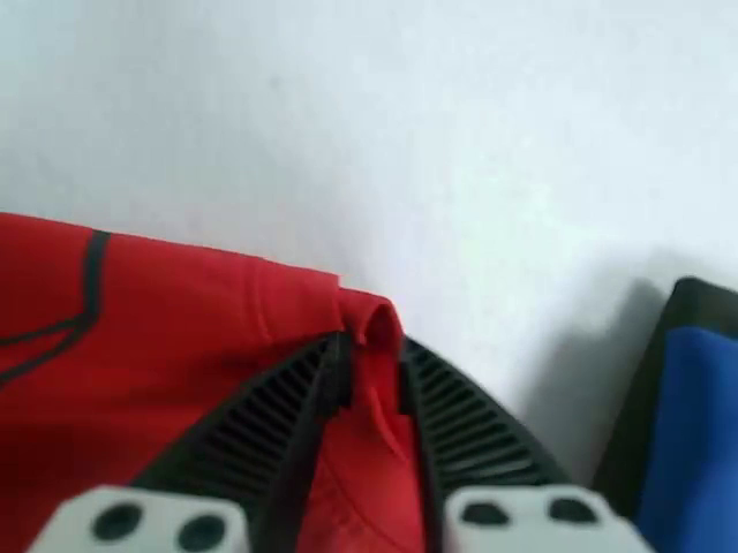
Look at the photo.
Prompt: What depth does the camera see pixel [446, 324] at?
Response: Approx. 15.3 centimeters.

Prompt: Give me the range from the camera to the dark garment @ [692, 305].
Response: Approx. 14.4 centimeters.

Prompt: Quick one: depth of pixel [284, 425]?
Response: Approx. 9.7 centimeters.

